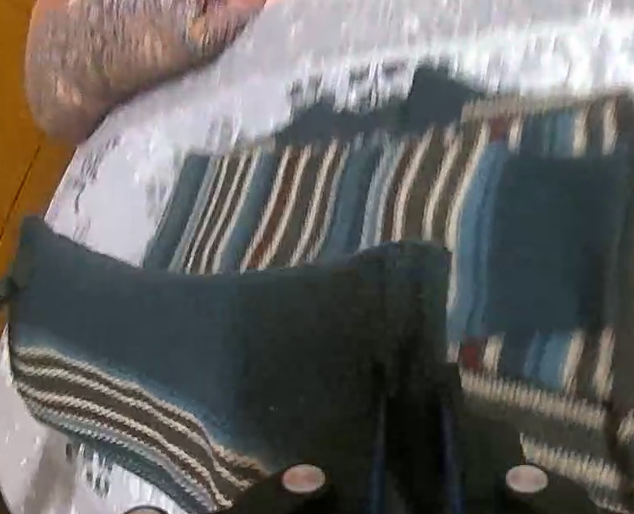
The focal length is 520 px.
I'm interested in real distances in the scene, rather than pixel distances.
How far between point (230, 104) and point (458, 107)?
0.33 meters

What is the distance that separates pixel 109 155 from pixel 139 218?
0.24 m

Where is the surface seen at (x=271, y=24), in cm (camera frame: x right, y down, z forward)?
(-6.8, -29.9, 62.9)

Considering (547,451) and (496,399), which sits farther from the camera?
(496,399)

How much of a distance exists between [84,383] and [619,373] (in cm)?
26.8

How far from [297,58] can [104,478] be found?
0.48 meters

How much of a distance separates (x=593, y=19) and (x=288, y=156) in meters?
0.26

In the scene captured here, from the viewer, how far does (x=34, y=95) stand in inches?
35.59

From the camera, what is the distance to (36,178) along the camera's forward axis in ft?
6.23

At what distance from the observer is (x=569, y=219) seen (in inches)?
9.56

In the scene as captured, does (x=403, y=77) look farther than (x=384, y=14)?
No

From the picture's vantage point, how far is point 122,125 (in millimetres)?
829

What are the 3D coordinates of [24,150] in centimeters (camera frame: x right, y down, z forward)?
(-120.3, -41.7, 184.7)

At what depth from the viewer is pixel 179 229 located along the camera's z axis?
49.7 centimetres

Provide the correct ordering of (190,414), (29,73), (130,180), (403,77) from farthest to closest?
1. (29,73)
2. (130,180)
3. (403,77)
4. (190,414)

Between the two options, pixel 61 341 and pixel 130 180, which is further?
pixel 130 180

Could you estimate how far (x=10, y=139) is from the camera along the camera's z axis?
1.80 metres

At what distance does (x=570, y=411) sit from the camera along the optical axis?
0.22m

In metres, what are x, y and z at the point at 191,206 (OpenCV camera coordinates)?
(-0.122, -0.048, 0.497)

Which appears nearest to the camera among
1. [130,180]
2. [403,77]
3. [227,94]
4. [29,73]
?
[403,77]

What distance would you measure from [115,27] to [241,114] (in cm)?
28.4

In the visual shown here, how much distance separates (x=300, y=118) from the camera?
0.46m

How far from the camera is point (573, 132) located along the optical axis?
0.26 metres
